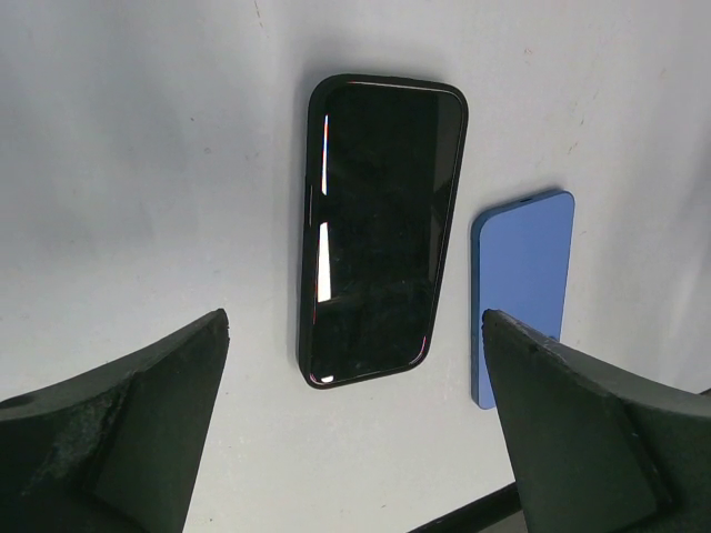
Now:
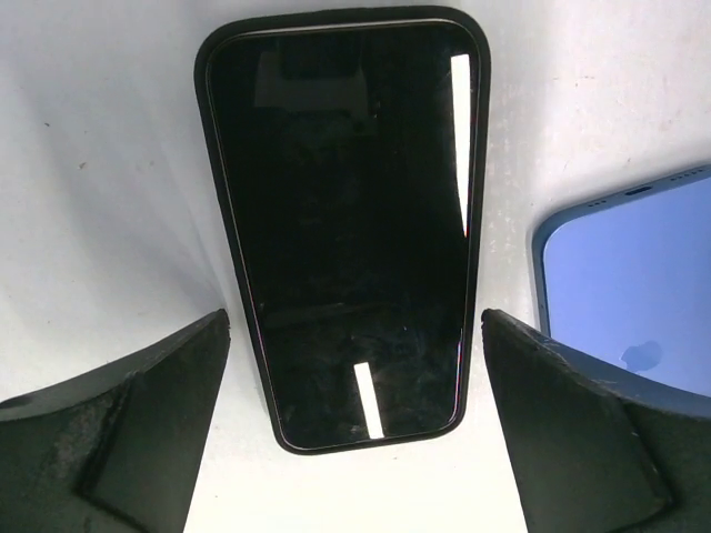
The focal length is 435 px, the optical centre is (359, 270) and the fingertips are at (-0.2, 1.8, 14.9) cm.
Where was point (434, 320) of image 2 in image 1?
[420, 277]
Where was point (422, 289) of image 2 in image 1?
[416, 255]
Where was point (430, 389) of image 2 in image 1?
[410, 329]
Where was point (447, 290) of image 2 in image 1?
[429, 256]
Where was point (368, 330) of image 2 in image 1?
[380, 282]
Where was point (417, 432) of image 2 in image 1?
[397, 366]
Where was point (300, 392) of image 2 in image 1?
[329, 334]
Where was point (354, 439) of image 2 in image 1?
[357, 373]
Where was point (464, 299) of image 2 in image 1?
[438, 265]
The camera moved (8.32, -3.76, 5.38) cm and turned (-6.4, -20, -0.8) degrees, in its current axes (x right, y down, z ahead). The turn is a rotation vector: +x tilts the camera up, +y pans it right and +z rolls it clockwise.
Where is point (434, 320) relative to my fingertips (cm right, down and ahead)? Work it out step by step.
Match in image 1: (420, 277)
Lens distortion: small
With the camera's turn undone = (420, 277) rotated by (6.4, 20, 0.8) degrees = (591, 228)
Shift in x = 591 - 434 = 157 px
Pixels from centre = 591 - 359 = 232 px
Depth = (focal length * move right - pixels from centre * move ahead) / shift = (435 * 8.32 - 232 * 5.38) / 157 = (3619.2 - 1248.16) / 157 = 2371.04 / 157 = 15.1 cm
Right of the camera = (x - centre x) * depth / focal length = (434 - 359) * 15.1 / 435 = 2.6 cm
Down from the camera = (y - centre y) * depth / focal length = (320 - 270) * 15.1 / 435 = 1.7 cm
From the fingertips = (right, down, depth) - fingertips = (2.6, 1.7, 15.1) - (-0.2, 1.8, 14.9) = (2.8, -0.1, 0.2) cm
Would closing now pinch that exact spot? maybe
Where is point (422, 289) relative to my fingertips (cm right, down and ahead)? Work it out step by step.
Match in image 1: (416, 255)
Lens distortion: small
With the camera's turn undone = (416, 255) rotated by (6.4, 20, 0.8) degrees = (588, 203)
Shift in x = 588 - 422 = 166 px
Pixels from centre = 588 - 359 = 229 px
Depth = (focal length * move right - pixels from centre * move ahead) / shift = (435 * 8.32 - 229 * 5.38) / 166 = (3619.2 - 1232.02) / 166 = 2387.18 / 166 = 14.4 cm
Right of the camera = (x - centre x) * depth / focal length = (422 - 359) * 14.4 / 435 = 2.1 cm
Down from the camera = (y - centre y) * depth / focal length = (289 - 270) * 14.4 / 435 = 0.6 cm
From the fingertips = (right, down, depth) - fingertips = (2.1, 0.6, 14.4) - (-0.2, 1.8, 14.9) = (2.3, -1.2, -0.5) cm
Would closing now pinch that exact spot? maybe
